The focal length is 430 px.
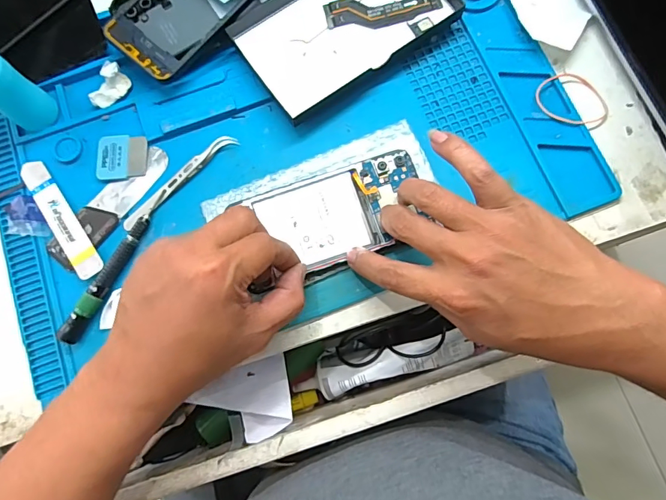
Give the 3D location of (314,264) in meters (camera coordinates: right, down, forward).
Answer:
(-0.014, 0.010, 0.329)

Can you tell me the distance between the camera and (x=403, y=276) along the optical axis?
281 mm

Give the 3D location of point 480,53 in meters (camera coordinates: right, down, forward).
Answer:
(0.129, -0.172, 0.373)

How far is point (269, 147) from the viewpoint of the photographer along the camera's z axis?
0.362 m

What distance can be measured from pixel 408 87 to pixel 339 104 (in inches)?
2.46

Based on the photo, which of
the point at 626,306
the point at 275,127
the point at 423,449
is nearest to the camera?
the point at 626,306

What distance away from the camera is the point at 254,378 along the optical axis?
368 millimetres

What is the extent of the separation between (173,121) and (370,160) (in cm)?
16.9

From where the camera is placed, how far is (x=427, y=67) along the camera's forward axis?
1.229 ft

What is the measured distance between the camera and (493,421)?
0.478 m

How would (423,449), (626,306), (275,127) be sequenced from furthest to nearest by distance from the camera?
(275,127) > (423,449) > (626,306)

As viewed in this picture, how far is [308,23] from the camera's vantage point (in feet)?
1.219

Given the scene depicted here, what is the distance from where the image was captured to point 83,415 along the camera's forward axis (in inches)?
9.87

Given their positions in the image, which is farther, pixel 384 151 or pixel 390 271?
pixel 384 151

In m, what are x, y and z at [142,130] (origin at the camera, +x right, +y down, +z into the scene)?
(-0.162, -0.102, 0.363)

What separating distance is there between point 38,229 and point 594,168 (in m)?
0.455

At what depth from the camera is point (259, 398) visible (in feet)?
1.183

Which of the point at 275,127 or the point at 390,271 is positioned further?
the point at 275,127

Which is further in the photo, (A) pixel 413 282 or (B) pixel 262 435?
(B) pixel 262 435

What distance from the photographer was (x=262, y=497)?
354 millimetres

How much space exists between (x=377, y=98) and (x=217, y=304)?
0.228m

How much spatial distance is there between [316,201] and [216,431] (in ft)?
0.719

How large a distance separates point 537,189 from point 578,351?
5.88 inches
